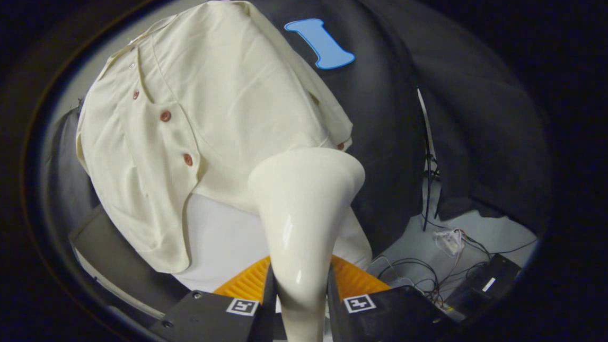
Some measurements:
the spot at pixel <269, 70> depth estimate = 5.7 inches
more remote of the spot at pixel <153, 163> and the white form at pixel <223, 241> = The white form at pixel <223, 241>
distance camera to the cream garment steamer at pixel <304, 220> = 4.0 inches
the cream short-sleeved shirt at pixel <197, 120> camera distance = 5.7 inches
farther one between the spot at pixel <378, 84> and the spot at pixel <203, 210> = The spot at pixel <378, 84>
